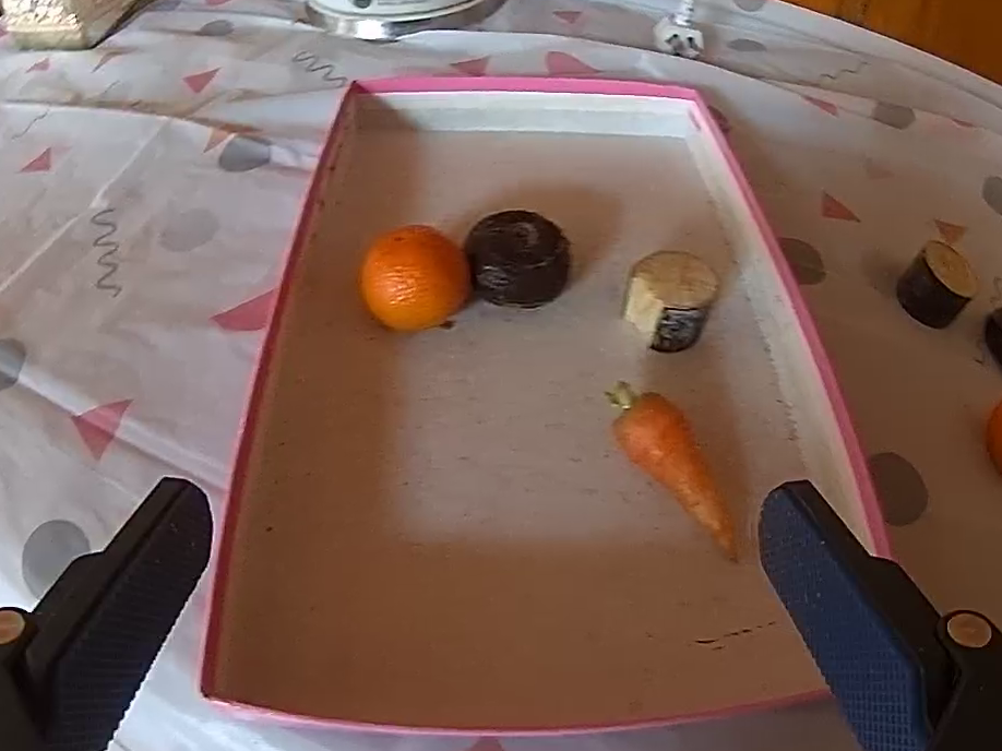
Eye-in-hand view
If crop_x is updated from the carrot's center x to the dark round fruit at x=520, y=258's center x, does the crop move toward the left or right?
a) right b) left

b)

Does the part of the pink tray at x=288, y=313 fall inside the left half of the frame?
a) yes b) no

a)

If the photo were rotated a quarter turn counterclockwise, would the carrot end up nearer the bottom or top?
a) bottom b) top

b)

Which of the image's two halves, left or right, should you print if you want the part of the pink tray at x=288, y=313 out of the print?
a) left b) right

b)

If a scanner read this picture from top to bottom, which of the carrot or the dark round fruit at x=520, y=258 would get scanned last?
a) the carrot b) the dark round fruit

a)

